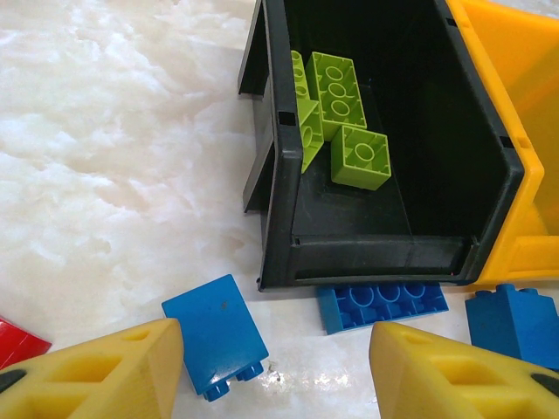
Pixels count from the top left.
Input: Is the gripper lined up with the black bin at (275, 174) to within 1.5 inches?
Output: yes
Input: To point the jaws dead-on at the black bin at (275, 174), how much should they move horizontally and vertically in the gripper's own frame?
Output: 0.1 centimetres to the left / 2.7 centimetres up
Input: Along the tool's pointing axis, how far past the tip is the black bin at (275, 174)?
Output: 5.8 centimetres
